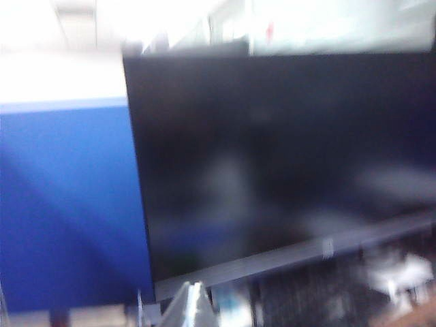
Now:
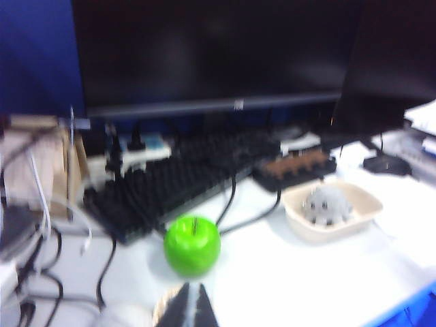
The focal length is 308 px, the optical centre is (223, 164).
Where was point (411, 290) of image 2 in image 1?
out of view
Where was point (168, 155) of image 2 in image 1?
[250, 324]
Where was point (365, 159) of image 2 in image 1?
out of view
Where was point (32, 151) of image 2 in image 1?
out of view
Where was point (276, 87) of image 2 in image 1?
[368, 217]
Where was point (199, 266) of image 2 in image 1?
out of view
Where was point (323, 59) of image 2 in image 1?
[416, 177]
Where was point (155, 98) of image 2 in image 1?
[231, 258]
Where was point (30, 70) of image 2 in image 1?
[94, 241]
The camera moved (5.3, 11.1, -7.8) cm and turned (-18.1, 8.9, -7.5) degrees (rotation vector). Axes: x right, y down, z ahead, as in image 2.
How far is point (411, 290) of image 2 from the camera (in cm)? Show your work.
Same point in image 1: out of view, so can't triangulate
Depth ~ 45.3 cm
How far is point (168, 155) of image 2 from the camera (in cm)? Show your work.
Same point in image 1: (250, 324)
Lens distortion: small
Corrected for the turn = (250, 324) rotated by (18.1, -8.9, 7.5) degrees = (188, 214)
Disparity in y = 214 - 155 = 59 px
Pixels from centre = 214 - 164 = 50 px
Depth = (focal length * move down - pixels from centre * move ahead) / disparity = (308 * 11.1 - 50 * (-7.8)) / 59 = (3418.8 - (-390)) / 59 = 3808.8 / 59 = 64.6 cm
